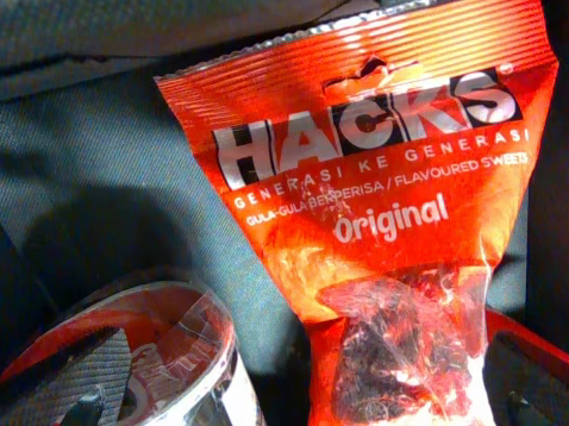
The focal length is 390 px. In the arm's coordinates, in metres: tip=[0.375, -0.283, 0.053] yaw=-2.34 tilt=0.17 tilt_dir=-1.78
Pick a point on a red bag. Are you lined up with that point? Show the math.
Red bag: at (363, 124)
Going straight down, the gripper lands at: (287, 282)
Gap right in the picture ≈ 0.023 m
Gap up in the picture ≈ 0.049 m
Picture right, in the arm's axes = (cos(yaw), sin(yaw)) = (cos(-2.34), sin(-2.34)) = (-0.696, -0.718)
Picture up, in the arm's axes = (-sin(yaw), cos(yaw)) = (0.718, -0.696)
Move = gap right * picture right + gap up * picture up = 0.023 * (-0.696, -0.718) + 0.049 * (0.718, -0.696) = (0.019, -0.051) m
New position = tip + move = (0.375, -0.283) + (0.019, -0.051) = (0.394, -0.334) m
Length of the move = sqrt(0.019^2 + (-0.051)^2) = 0.054 m
Lined up (within 0.02 m)? 0.054 >= 0.02, so no
